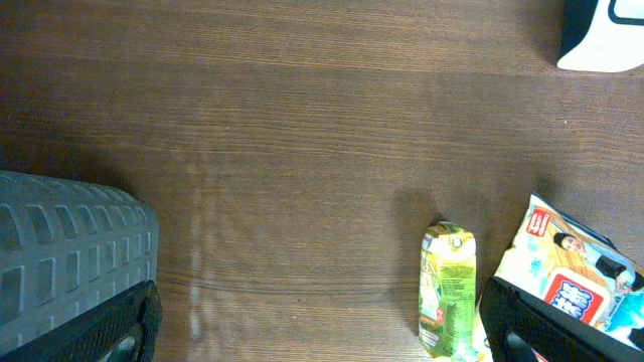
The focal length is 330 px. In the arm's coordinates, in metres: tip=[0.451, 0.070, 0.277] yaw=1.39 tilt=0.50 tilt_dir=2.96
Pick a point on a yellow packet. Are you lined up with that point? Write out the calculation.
Yellow packet: pixel (448, 260)
Where the gripper would land: (322, 221)
Offset right in the image ≈ 0.128 m
Offset up in the image ≈ -0.035 m
Image right, in the arm's axes = (cos(yaw), sin(yaw)) = (cos(1.39), sin(1.39)) = (0.180, 0.984)
Image up, in the arm's axes = (-sin(yaw), cos(yaw)) = (-0.984, 0.180)
Move = offset right * image right + offset up * image up = 0.128 * (0.180, 0.984) + (-0.035) * (-0.984, 0.180) = (0.057, 0.120) m
New position = tip + move = (0.451, 0.070) + (0.057, 0.120) = (0.508, 0.190) m
Length of the move = sqrt(0.057^2 + 0.120^2) = 0.133 m
Lined up (within 0.02 m)? 0.133 >= 0.02, so no
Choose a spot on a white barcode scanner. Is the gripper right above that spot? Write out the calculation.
White barcode scanner: pixel (602, 35)
Where the gripper would land: (322, 221)
Offset right in the image ≈ 0.287 m
Offset up in the image ≈ 0.198 m
Image right, in the arm's axes = (cos(yaw), sin(yaw)) = (cos(1.39), sin(1.39)) = (0.180, 0.984)
Image up, in the arm's axes = (-sin(yaw), cos(yaw)) = (-0.984, 0.180)
Move = offset right * image right + offset up * image up = 0.287 * (0.180, 0.984) + 0.198 * (-0.984, 0.180) = (-0.143, 0.318) m
New position = tip + move = (0.451, 0.070) + (-0.143, 0.318) = (0.308, 0.388) m
Length of the move = sqrt((-0.143)^2 + 0.318^2) = 0.349 m
Lined up (within 0.02 m)? 0.349 >= 0.02, so no
